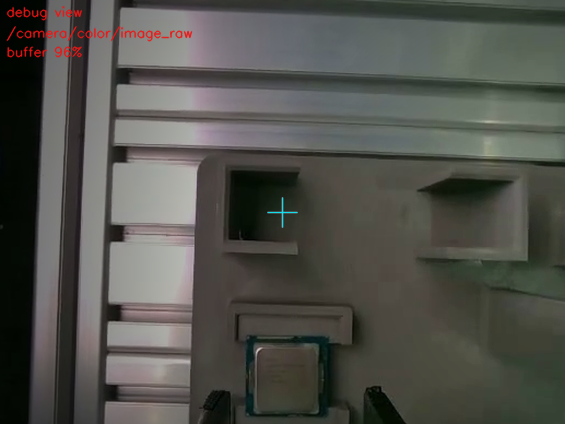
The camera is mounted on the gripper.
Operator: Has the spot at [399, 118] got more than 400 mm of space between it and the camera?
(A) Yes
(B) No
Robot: B
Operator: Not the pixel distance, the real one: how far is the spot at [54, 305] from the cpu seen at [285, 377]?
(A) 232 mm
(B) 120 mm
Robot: B
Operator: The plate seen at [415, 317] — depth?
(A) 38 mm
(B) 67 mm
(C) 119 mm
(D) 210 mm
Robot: D
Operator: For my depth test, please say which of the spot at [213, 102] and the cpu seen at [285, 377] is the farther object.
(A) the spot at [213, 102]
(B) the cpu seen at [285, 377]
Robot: A
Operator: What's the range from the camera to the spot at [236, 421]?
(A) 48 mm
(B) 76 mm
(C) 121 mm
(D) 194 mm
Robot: D
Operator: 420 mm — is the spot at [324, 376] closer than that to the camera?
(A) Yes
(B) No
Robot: A
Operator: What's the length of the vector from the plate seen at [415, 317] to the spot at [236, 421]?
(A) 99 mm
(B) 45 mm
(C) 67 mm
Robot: A
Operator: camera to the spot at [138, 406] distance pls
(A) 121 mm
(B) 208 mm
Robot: B
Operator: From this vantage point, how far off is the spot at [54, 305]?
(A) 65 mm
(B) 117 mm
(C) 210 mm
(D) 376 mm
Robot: C
